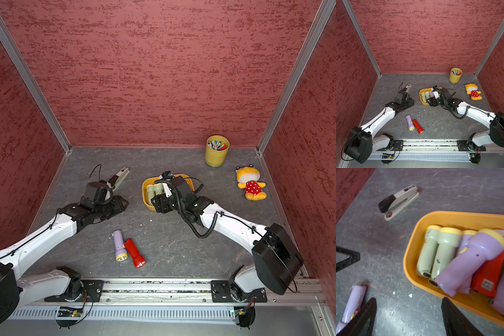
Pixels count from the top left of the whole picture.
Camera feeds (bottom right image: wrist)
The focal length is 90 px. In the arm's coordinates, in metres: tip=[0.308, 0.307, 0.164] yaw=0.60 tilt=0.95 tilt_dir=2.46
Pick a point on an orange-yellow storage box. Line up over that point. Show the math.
Orange-yellow storage box: at (410, 255)
Going straight down, the gripper lands at: (432, 299)
Gap right in the picture ≈ -0.032 m
Gap up in the picture ≈ 0.088 m
Picture right, in the arm's axes = (cos(yaw), sin(yaw)) = (cos(0.60), sin(0.60)) = (0.825, 0.565)
Picture up, in the arm's axes = (-sin(yaw), cos(yaw)) = (-0.565, 0.825)
Move = gap right * picture right + gap up * picture up = -0.032 * (0.825, 0.565) + 0.088 * (-0.565, 0.825) = (-0.076, 0.055) m
New position = tip + move = (0.308, 0.307) + (-0.076, 0.055) = (0.232, 0.362) m
Distance to move = sqrt((-0.076)^2 + 0.055^2) = 0.094 m
Lined up to begin with (within 0.02 m)? 0.094 >= 0.02, so no
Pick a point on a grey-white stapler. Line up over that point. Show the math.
Grey-white stapler: at (398, 201)
Going straight down, the gripper lands at: (432, 299)
Gap right in the picture ≈ -0.077 m
Gap up in the picture ≈ 0.284 m
Picture right, in the arm's axes = (cos(yaw), sin(yaw)) = (cos(0.60), sin(0.60)) = (0.825, 0.565)
Picture up, in the arm's axes = (-sin(yaw), cos(yaw)) = (-0.565, 0.825)
Move = gap right * picture right + gap up * picture up = -0.077 * (0.825, 0.565) + 0.284 * (-0.565, 0.825) = (-0.224, 0.191) m
New position = tip + move = (0.308, 0.307) + (-0.224, 0.191) = (0.084, 0.498) m
Distance to move = sqrt((-0.224)^2 + 0.191^2) = 0.294 m
Lined up to begin with (within 0.02 m)? 0.294 >= 0.02, so no
